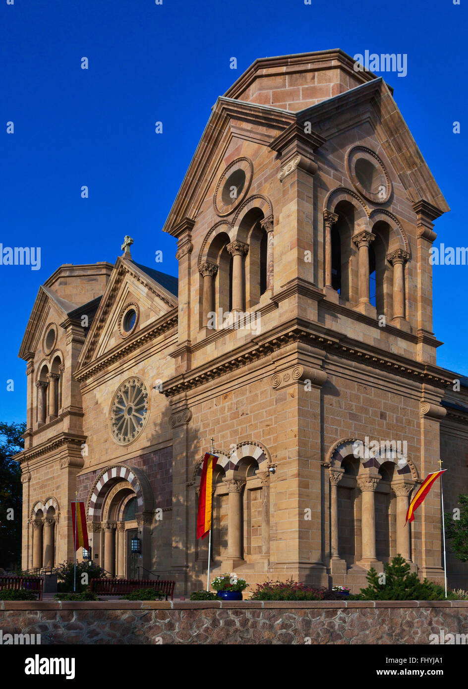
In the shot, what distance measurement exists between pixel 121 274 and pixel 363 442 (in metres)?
17.2

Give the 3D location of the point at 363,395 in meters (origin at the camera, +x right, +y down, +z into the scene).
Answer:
(4.24, 1.69, 24.19)

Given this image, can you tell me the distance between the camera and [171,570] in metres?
26.4

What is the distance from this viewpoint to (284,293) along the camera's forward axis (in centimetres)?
2283

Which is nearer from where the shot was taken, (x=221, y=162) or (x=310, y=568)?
(x=310, y=568)

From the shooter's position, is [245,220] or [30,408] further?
[30,408]

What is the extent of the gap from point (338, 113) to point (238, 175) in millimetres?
4388

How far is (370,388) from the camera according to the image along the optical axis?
966 inches

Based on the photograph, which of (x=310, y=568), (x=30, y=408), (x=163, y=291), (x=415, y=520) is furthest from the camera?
(x=30, y=408)

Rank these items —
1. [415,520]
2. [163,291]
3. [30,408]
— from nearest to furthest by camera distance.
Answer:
[415,520]
[163,291]
[30,408]

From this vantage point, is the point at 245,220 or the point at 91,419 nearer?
the point at 245,220

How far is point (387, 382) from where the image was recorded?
25.2 meters

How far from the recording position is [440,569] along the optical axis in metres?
25.2

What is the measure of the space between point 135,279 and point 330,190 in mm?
12961

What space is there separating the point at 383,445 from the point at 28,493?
25.6 metres

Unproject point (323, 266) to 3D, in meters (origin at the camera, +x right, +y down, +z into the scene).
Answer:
(2.96, -2.55, 24.25)

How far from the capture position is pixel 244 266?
2673 cm

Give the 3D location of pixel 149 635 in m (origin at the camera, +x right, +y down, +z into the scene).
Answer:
(-1.62, 5.59, 14.16)

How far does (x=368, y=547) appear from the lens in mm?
23000

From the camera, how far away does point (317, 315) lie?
75.6 ft

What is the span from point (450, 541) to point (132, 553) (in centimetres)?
1340

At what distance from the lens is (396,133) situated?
91.3 ft

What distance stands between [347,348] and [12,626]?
45.7ft
